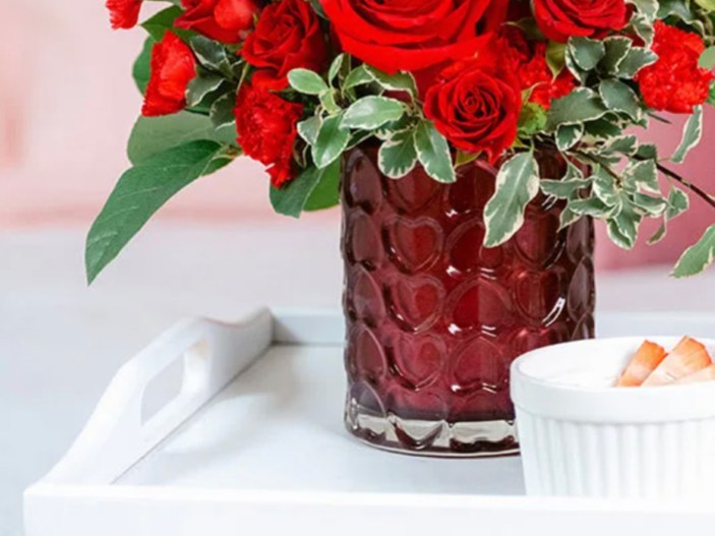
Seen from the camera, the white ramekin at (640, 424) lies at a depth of 0.784 m.
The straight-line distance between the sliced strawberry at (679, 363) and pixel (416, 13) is 0.162 m.
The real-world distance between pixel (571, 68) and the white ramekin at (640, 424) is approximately 0.141 m.
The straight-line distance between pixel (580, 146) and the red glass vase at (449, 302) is 0.083 m.
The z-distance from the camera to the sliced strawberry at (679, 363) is 0.826 m.
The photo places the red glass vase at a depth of 0.898 m.
